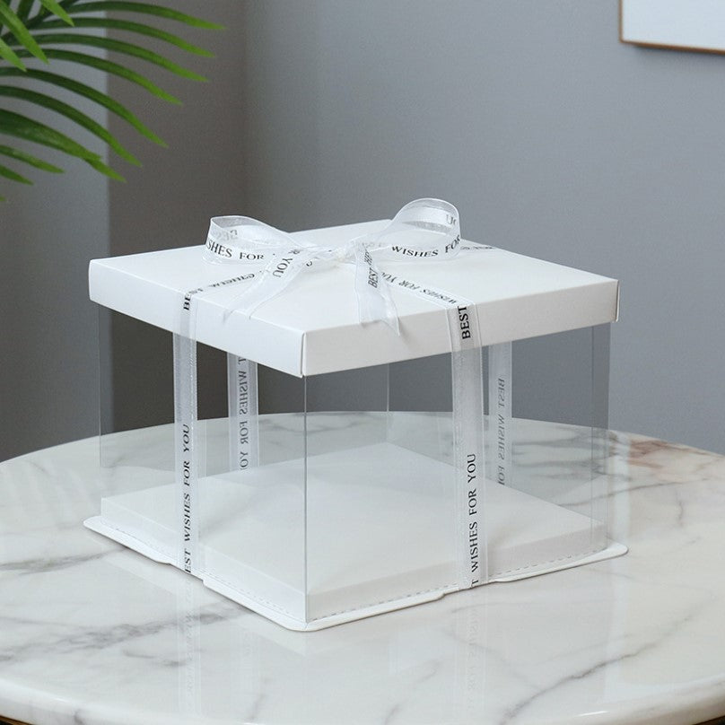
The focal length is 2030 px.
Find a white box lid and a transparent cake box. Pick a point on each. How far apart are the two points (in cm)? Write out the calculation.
White box lid: pixel (333, 302), depth ~ 133.7 cm
Transparent cake box: pixel (355, 433), depth ~ 151.4 cm
Difference in the image plane ~ 9.3 cm
Depth difference = 151.4 - 133.7 = 17.7 cm
Straight-line distance = sqrt(difference in the image plane**2 + depth difference**2) = sqrt(9.3**2 + 17.7**2) = 20.0 cm
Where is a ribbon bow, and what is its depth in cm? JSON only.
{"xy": [359, 251], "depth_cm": 142.0}
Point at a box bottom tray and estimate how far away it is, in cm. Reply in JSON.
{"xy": [346, 532], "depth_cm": 136.3}
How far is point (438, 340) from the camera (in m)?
1.332
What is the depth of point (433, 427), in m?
1.485
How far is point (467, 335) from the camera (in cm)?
134.6
